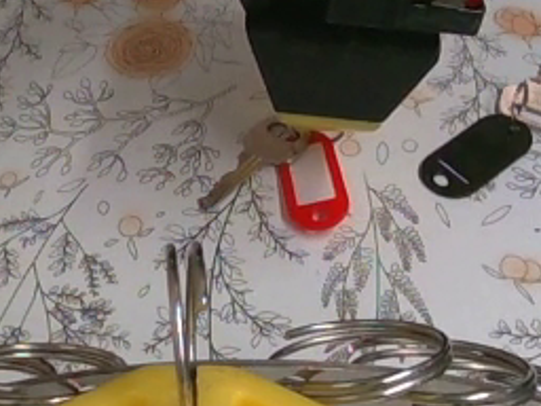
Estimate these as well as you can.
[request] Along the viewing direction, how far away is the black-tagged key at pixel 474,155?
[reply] about 12.6 in
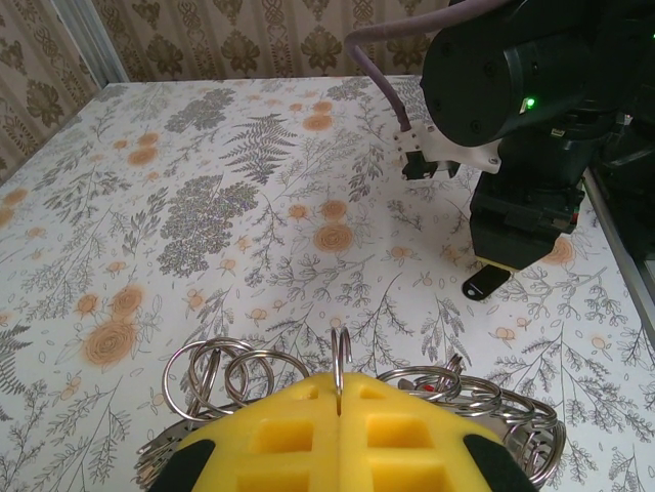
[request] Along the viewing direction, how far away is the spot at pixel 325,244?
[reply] about 15.5 in
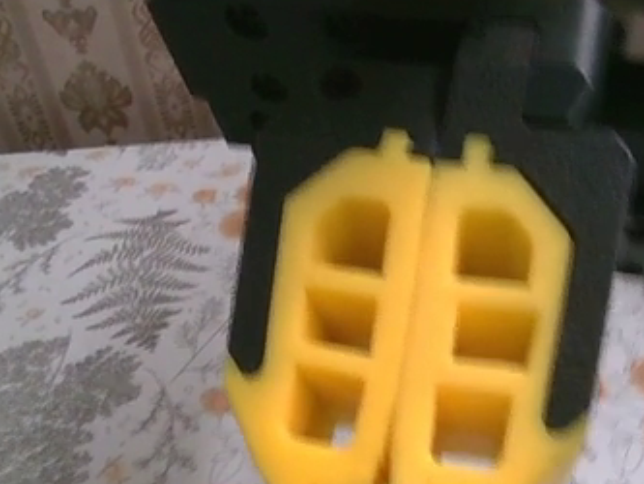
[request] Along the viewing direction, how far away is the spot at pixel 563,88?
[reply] about 4.1 in
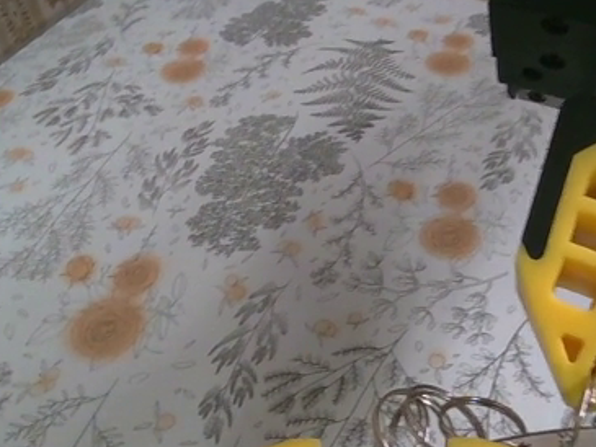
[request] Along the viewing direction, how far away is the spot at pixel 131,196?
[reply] about 18.7 in
